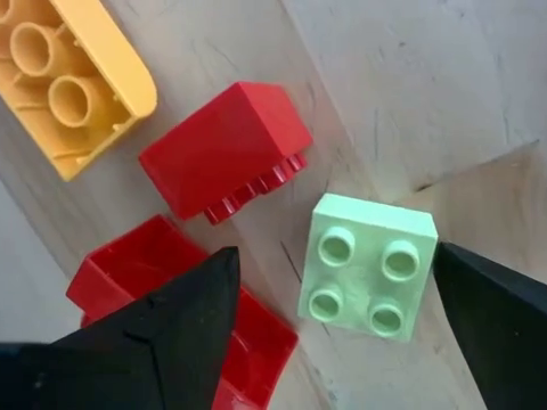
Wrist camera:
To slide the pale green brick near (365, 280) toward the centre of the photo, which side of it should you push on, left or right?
Right

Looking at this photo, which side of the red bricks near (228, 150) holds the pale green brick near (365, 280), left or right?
Right

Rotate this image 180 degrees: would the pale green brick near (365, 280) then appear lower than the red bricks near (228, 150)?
No

